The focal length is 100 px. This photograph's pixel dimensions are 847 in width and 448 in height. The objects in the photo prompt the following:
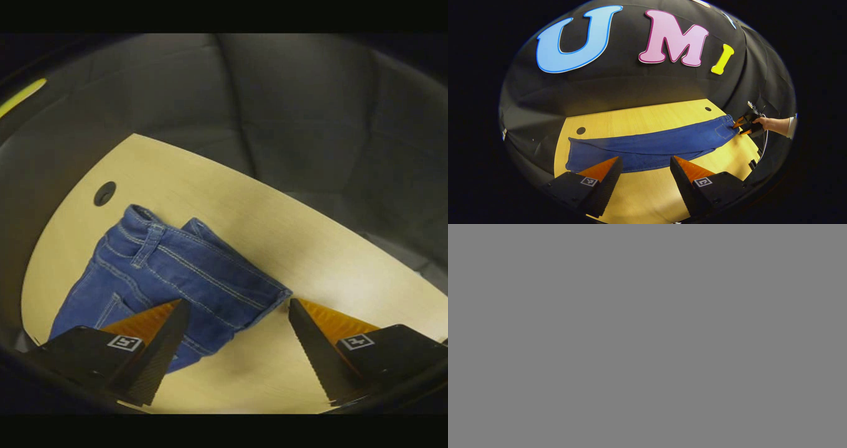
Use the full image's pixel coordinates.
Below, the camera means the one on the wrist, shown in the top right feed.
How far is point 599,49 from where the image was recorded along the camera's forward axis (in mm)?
246

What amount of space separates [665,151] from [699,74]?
0.53 metres

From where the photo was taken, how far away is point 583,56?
0.24 m

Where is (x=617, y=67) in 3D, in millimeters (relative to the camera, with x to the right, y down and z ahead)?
(-125, -208, 340)

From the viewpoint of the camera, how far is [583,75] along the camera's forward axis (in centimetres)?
30.6

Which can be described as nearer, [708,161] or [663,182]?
[663,182]

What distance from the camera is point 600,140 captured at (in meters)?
0.40

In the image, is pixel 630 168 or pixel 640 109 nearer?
pixel 630 168

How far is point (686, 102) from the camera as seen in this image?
761 millimetres

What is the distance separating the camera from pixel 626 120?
1.765 ft

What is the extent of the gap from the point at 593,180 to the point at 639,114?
1.750 feet

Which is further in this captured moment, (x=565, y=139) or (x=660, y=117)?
(x=660, y=117)

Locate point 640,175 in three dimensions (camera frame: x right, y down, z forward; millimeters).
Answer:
(-32, 250, 299)

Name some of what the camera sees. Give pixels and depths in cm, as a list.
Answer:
- wooden table (647, 118): 56.7 cm
- jeans (650, 146): 40.7 cm

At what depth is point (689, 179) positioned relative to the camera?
76 mm

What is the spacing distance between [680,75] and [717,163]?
54.4 centimetres

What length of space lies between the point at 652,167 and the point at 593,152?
0.25m

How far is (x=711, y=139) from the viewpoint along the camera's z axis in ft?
1.49
